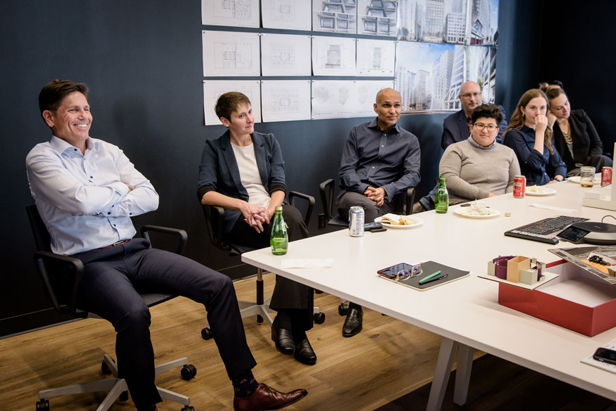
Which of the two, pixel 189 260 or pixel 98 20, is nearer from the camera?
pixel 189 260

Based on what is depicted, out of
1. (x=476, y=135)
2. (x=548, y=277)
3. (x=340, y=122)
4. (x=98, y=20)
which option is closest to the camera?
(x=548, y=277)

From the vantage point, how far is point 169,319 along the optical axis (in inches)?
132

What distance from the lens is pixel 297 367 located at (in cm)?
274

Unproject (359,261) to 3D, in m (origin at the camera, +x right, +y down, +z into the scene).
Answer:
(0.19, 0.21, 2.01)

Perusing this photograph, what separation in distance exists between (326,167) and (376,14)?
136 centimetres

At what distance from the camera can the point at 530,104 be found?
14.2ft

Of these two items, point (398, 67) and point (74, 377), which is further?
point (398, 67)

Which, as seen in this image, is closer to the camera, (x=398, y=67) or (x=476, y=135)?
(x=476, y=135)

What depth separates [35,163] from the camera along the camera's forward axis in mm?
2320

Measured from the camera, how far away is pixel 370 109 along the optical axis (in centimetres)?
468

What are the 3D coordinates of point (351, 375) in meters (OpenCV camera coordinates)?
(0.21, 0.83, 2.65)

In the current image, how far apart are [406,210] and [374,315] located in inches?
28.7

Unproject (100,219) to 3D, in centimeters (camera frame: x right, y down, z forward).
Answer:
(-92, 6, 244)

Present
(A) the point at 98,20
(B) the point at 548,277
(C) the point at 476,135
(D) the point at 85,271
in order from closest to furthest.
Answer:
(B) the point at 548,277 < (D) the point at 85,271 < (A) the point at 98,20 < (C) the point at 476,135

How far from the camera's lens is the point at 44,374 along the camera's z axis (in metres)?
2.70

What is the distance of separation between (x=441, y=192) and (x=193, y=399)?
1558 mm

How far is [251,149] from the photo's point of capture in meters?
3.34

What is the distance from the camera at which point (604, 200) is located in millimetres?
2873

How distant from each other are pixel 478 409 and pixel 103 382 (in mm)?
1635

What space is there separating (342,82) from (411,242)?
2472 millimetres

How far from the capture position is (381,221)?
8.43 ft

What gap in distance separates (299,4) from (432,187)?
2226mm
